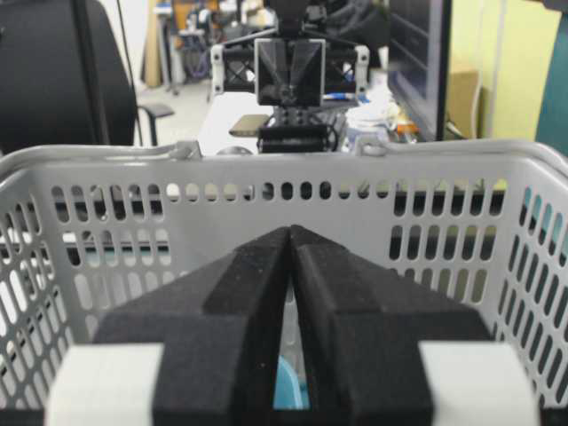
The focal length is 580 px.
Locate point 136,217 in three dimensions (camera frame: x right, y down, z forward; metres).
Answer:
(-0.092, -0.002, 0.365)

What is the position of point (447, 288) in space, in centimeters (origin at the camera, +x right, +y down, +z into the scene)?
(11.3, 4.6, 39.2)

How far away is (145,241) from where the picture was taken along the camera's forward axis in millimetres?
369

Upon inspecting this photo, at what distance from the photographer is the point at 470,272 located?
386 mm

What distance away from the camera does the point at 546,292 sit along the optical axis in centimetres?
32.0

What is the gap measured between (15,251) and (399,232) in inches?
9.15

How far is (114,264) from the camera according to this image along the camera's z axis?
38.0 cm

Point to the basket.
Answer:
(354, 160)

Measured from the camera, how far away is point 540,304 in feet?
1.080

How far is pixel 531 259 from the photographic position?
338mm

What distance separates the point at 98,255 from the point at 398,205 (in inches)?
7.84

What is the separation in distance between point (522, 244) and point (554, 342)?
0.212 ft

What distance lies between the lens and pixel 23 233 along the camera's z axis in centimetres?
35.4

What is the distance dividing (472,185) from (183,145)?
0.607 feet

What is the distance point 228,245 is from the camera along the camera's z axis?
1.271 feet
